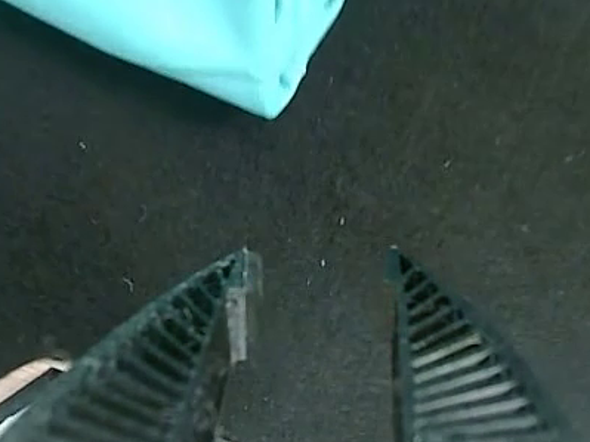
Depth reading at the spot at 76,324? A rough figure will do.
about 8 inches
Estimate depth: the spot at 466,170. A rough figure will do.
about 8 inches
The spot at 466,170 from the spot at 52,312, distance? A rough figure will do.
about 5 inches
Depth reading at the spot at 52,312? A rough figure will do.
about 8 inches
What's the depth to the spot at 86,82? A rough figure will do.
about 7 inches
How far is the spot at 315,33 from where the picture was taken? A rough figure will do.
about 7 inches
